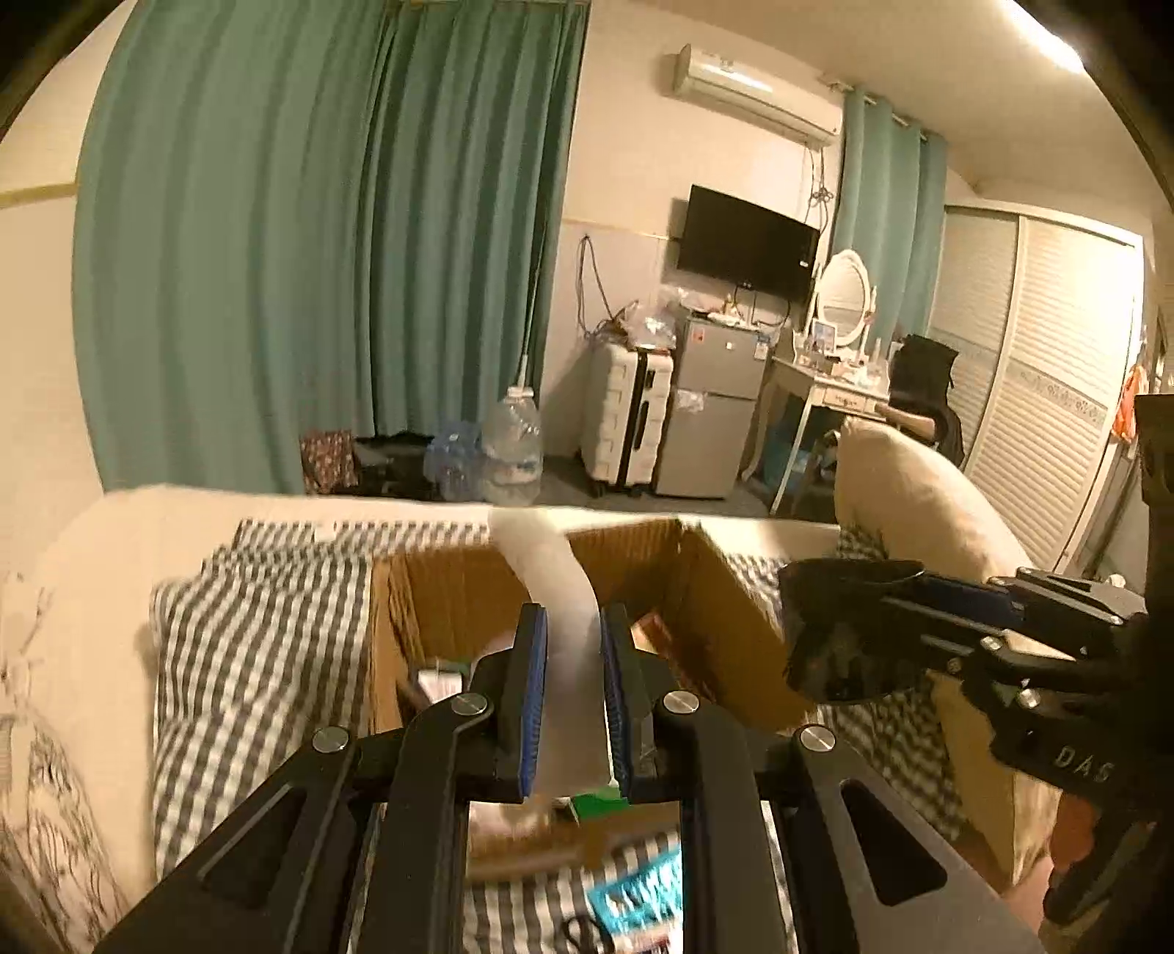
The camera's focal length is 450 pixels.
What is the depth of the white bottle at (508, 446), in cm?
176.9
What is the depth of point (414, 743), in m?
0.07
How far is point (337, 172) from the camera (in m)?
1.30
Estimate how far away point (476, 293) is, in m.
1.94
